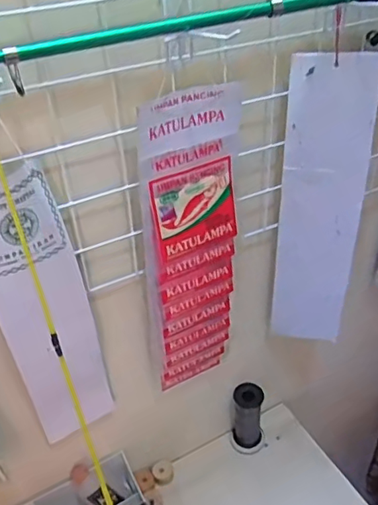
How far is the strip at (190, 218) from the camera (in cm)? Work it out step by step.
Edges: (190, 89), (190, 379)
Real span ~ 34.6 cm
Span in the image = 379 - 89 = 290 px
Focal length ~ 520 px
Depth = focal length * real span / span in the image = 520 * 34.6 / 290 = 62.0 cm
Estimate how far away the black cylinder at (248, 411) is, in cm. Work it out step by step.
Edges: (249, 382), (247, 448)
Real span ~ 11.4 cm
Span in the image = sqrt((249 - 247)**2 + (448 - 382)**2) = 66 px
Depth = focal length * real span / span in the image = 520 * 11.4 / 66 = 89.8 cm
